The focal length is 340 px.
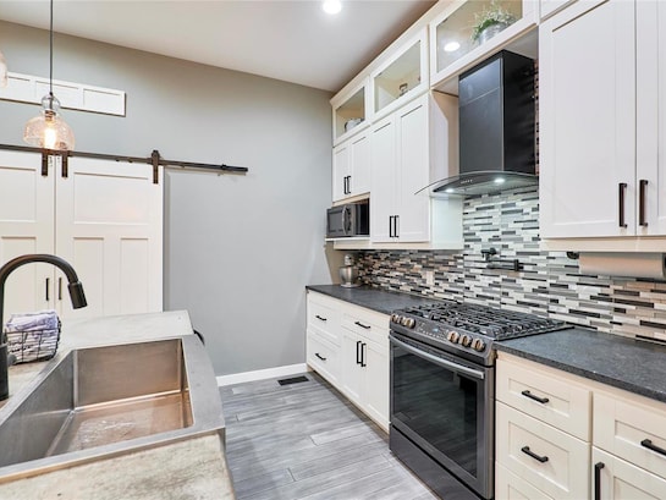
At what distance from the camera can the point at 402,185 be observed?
2.66 m

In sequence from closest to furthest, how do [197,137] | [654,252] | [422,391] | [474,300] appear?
[654,252], [422,391], [474,300], [197,137]

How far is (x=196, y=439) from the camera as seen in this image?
777 millimetres

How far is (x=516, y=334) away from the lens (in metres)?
1.66

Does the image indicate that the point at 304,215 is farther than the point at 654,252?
Yes

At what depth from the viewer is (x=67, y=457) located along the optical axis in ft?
2.26

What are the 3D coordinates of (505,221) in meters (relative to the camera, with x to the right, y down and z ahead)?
(1.12, -0.18, 2.23)

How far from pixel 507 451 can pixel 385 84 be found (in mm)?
2780

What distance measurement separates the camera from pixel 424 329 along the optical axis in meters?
1.92

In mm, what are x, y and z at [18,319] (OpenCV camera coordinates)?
(-1172, 260, 1275)

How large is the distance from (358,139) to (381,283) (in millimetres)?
1431

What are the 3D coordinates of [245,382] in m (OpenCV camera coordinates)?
(-0.86, 1.29, 3.36)

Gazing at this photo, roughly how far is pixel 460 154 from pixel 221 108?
2311mm

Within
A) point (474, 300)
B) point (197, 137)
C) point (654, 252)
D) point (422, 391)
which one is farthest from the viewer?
point (197, 137)

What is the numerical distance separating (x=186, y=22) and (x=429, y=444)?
3340mm

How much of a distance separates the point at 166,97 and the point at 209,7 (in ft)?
3.16

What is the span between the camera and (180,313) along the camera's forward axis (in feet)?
7.32

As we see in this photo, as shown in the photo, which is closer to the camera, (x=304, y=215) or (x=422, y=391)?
(x=422, y=391)

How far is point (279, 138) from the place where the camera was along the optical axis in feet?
11.7

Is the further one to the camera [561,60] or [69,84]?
[69,84]

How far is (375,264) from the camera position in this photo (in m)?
3.66

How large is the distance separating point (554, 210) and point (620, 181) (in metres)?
0.28

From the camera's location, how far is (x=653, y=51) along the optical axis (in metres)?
1.29
